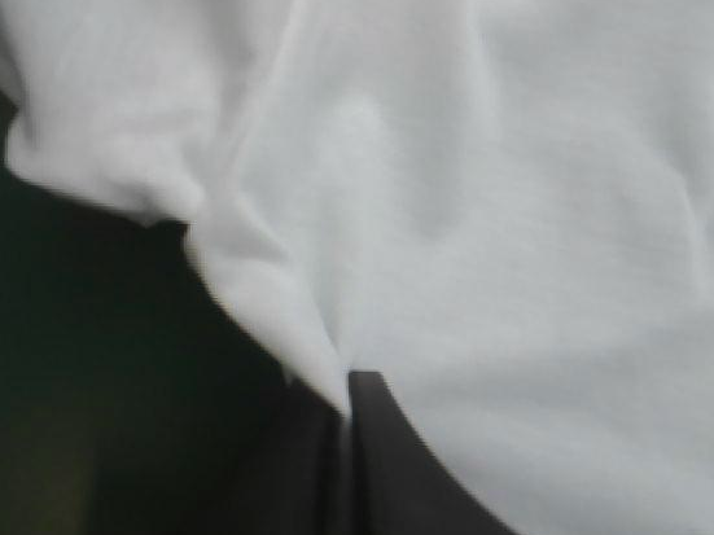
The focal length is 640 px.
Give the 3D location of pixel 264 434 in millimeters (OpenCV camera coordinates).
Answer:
(-13, 24, 93)

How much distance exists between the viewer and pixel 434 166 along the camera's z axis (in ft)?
0.446

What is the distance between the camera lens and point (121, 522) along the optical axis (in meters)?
0.126

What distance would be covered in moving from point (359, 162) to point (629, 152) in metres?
0.059

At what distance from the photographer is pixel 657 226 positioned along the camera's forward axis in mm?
139

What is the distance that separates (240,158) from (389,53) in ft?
0.133

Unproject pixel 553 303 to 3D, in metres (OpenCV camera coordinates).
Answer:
(0.041, 0.007, 0.135)

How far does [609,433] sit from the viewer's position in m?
0.132

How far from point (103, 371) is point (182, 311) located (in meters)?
0.020

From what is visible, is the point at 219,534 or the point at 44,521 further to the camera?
the point at 44,521

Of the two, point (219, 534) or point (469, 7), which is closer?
point (219, 534)

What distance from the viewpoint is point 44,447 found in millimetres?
127

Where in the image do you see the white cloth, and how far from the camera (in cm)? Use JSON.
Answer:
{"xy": [472, 206], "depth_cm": 13.6}

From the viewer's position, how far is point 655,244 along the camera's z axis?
0.139 m

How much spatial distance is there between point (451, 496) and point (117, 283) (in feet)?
0.273

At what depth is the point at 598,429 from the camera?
5.19 inches

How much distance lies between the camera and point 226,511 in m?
0.074
